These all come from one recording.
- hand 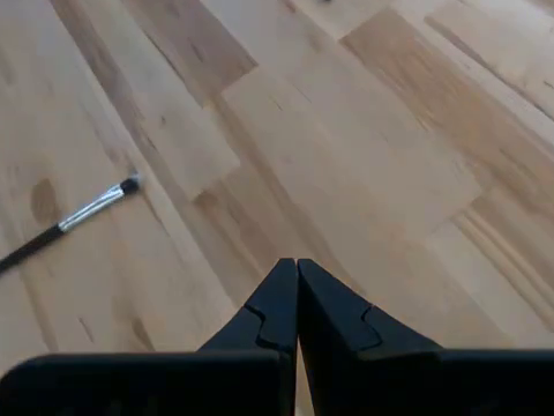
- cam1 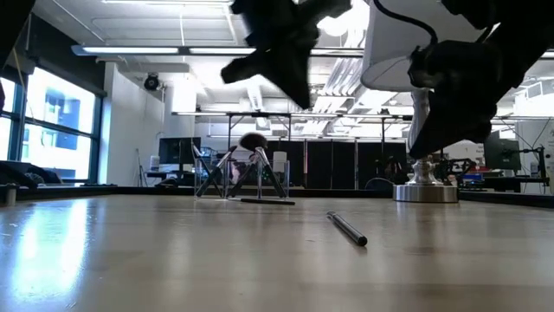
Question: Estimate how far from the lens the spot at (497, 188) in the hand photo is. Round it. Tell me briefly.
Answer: Somewhere near 0.18 m.

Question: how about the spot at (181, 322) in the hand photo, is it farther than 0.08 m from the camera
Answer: yes

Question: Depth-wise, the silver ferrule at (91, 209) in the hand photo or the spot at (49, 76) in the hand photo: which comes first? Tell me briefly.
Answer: Closer: the silver ferrule at (91, 209) in the hand photo

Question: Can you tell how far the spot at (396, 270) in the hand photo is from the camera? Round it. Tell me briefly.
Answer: Roughly 0.17 m.

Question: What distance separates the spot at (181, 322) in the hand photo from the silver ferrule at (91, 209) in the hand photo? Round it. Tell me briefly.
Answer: Close to 0.09 m.

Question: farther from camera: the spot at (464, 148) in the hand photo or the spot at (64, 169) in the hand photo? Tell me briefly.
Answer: The spot at (64, 169) in the hand photo, it's more distant.

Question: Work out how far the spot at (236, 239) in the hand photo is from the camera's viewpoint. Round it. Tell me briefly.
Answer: Its depth is about 0.19 m.

